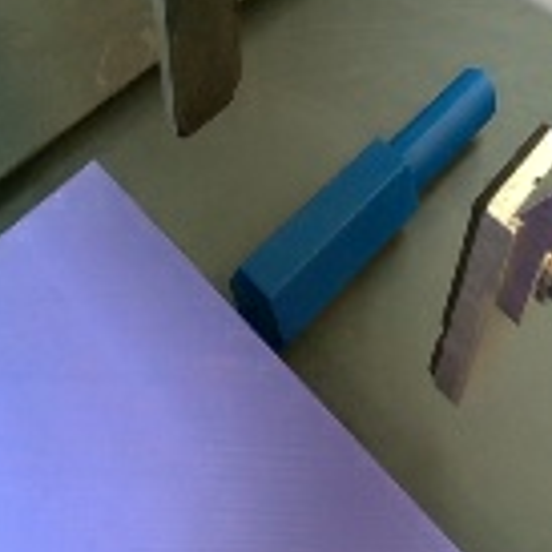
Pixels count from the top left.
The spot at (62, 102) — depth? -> 21.0 cm
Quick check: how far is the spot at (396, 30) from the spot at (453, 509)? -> 15.0 cm
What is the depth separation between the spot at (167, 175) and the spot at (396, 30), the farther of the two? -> 3.7 cm
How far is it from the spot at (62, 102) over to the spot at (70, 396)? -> 12.4 cm
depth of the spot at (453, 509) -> 15.1 cm
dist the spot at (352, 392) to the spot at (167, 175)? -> 8.6 cm
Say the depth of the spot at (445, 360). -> 13.0 cm
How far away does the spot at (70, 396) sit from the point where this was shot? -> 10.6 cm
